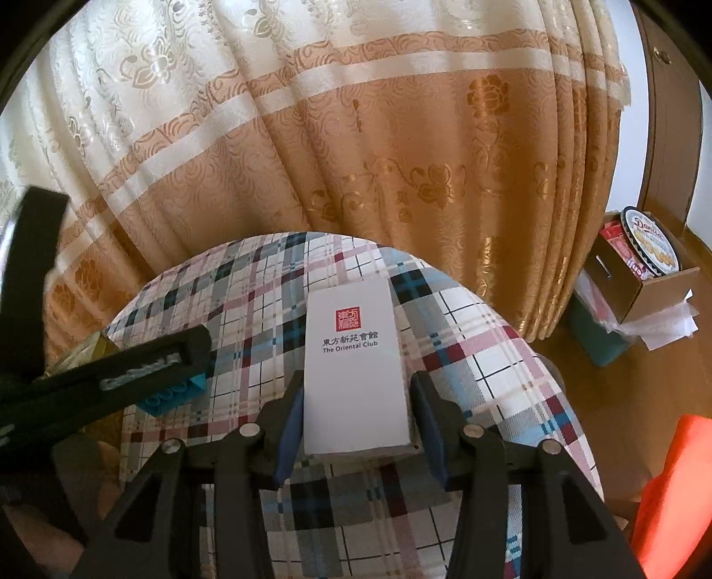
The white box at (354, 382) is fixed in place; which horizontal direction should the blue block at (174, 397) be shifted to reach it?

right

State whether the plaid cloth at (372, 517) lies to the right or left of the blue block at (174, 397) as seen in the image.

right

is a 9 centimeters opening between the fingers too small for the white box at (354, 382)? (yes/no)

no

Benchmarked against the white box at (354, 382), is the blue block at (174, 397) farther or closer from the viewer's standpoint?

farther

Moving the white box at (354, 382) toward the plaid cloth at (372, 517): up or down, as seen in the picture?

down

